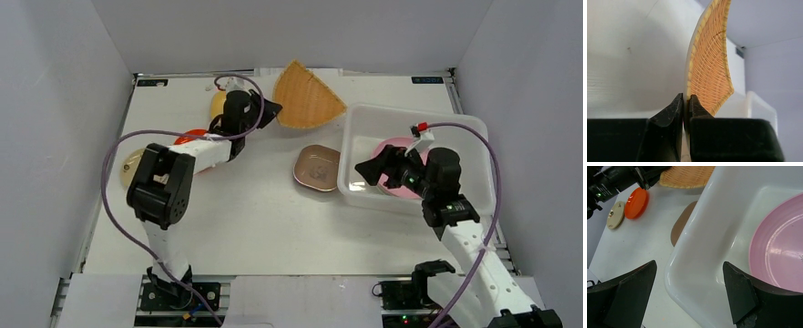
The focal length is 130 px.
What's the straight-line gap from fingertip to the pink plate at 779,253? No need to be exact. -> 6 inches
